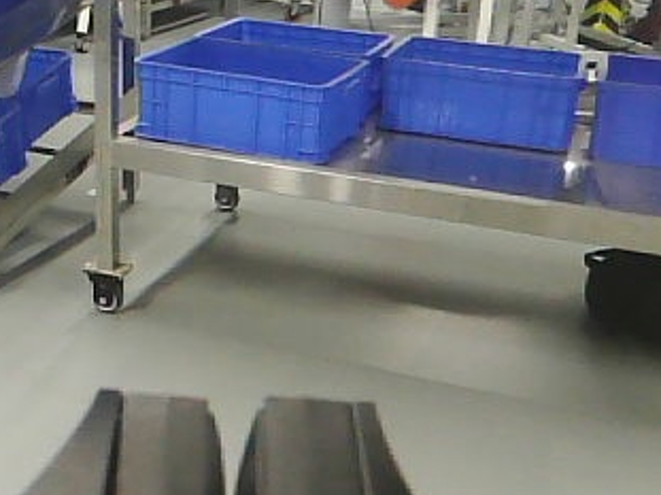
The camera is separated from the surface at (640, 168) by 2.1 m.
In terms of distance to the camera, between the surface at (385, 154) and the surface at (294, 241) the larger belongs to the surface at (294, 241).
The vector from the surface at (640, 168) to the surface at (617, 115) has a length of 0.1 m.
Measured point to point, the surface at (298, 306) and the surface at (294, 241) are 0.4 m apart.
The distance between the lens and the surface at (298, 306) is 2.3 m.
The depth of the surface at (230, 292) is 2.3 m.
From the viewpoint of this photo, the surface at (617, 115) is 2.2 m away.
The surface at (572, 66) is at a depth of 2.3 m.
